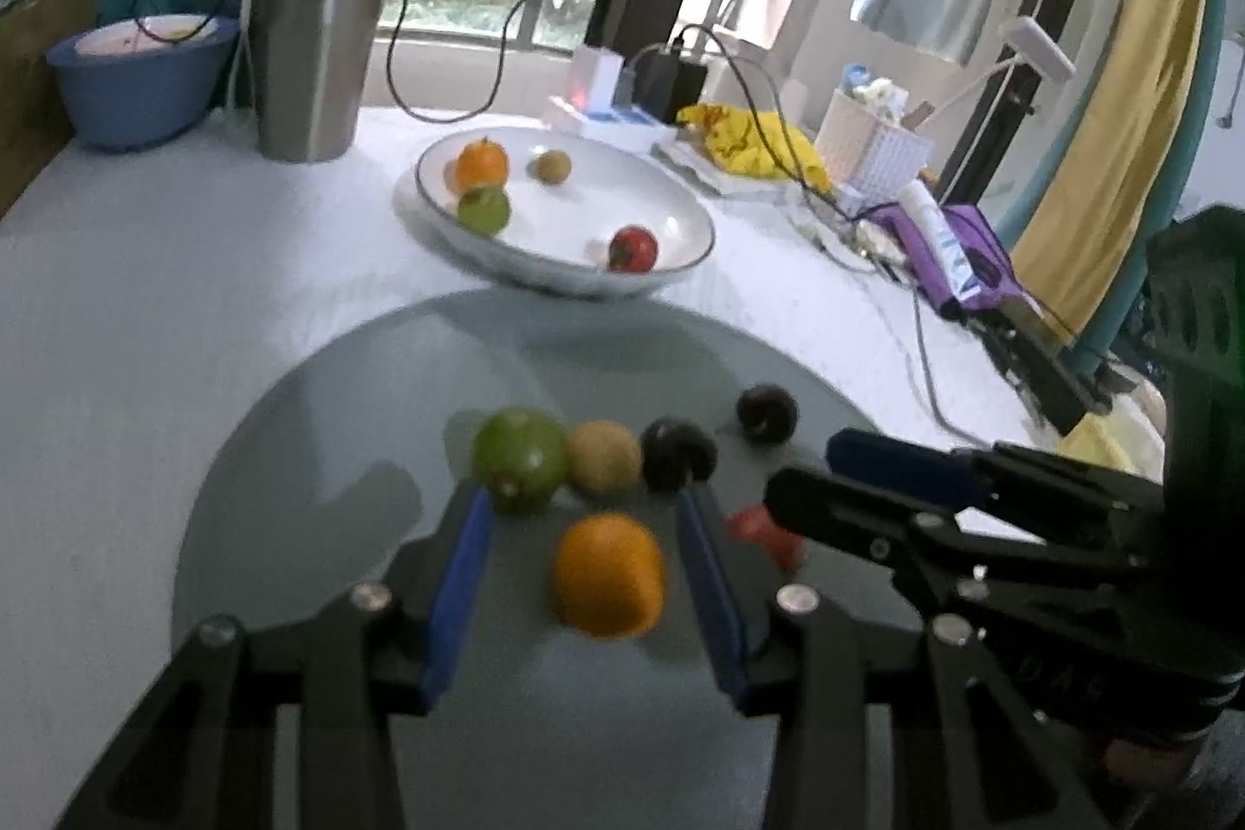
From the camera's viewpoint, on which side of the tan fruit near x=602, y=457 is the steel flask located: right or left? left
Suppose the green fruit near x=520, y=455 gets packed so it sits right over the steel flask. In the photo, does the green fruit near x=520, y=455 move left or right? left
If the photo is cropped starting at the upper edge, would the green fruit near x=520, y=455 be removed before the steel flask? no
